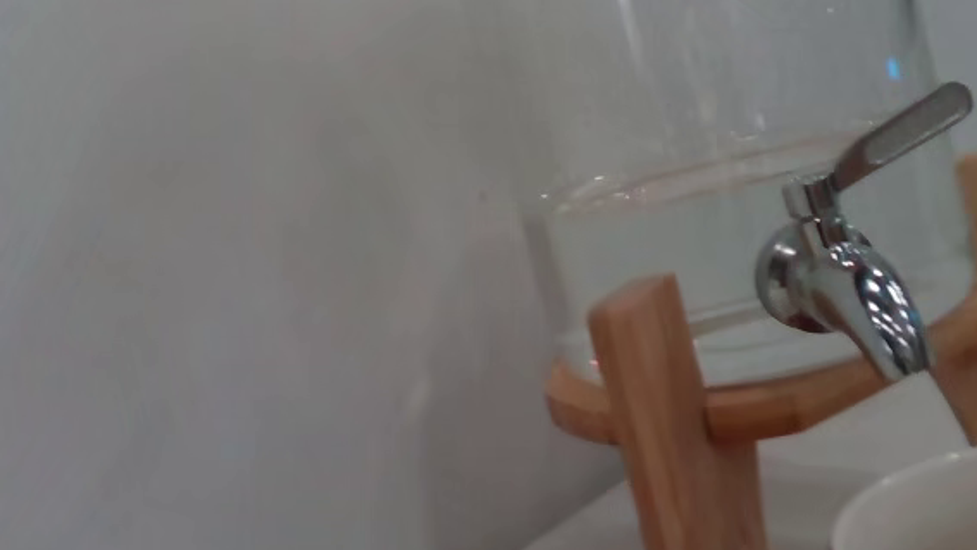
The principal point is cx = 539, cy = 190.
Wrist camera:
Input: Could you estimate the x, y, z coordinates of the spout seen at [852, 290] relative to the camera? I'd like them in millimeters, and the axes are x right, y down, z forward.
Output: (80, 25, 269)
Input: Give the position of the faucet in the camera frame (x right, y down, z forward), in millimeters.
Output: (74, 23, 278)
